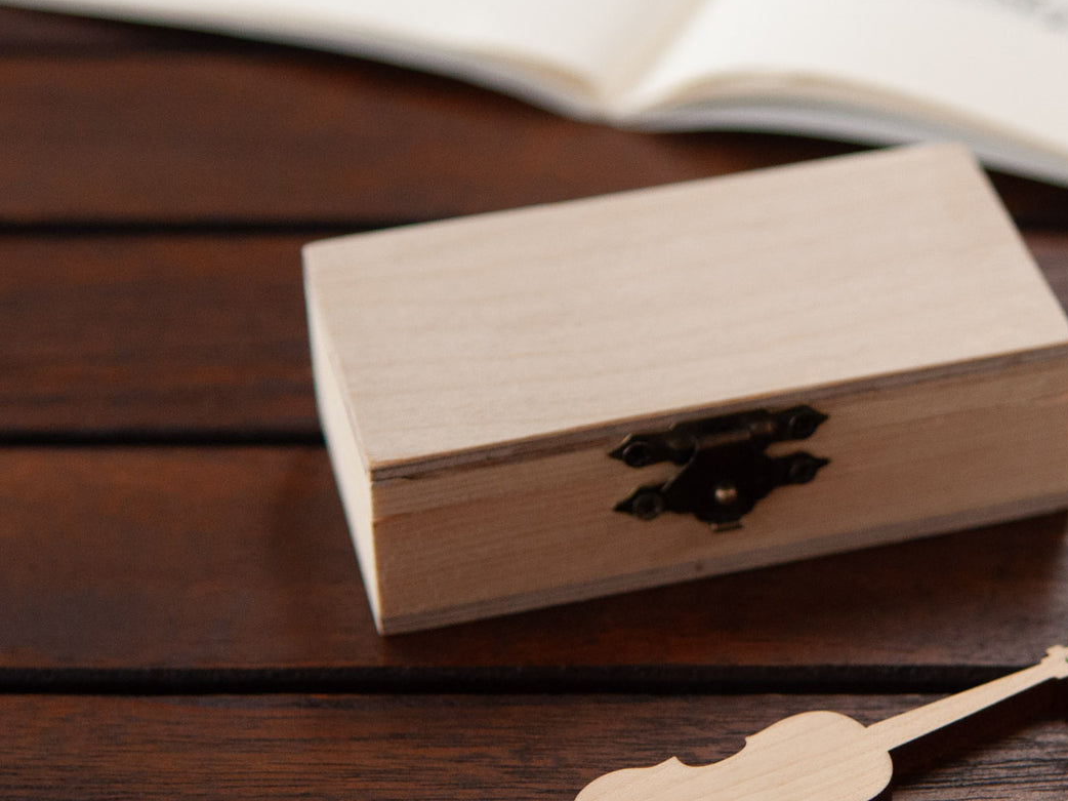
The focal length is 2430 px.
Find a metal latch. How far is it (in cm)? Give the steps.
Position in the image: (720, 464)
Endpoints: (615, 507), (827, 417)
Size in the image = sqrt((827 - 615)^2 + (507 - 417)^2) = 230 px
True size ≈ 3.3 cm
Depth = focal length * true size / size in the image = 2430 * 3.3 / 230 = 34.9 cm
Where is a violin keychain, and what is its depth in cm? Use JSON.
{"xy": [828, 773], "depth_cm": 32.6}
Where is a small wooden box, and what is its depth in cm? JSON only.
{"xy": [706, 342], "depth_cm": 35.3}
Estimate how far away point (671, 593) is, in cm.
36.2
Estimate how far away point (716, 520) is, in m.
0.356
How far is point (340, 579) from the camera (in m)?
0.362
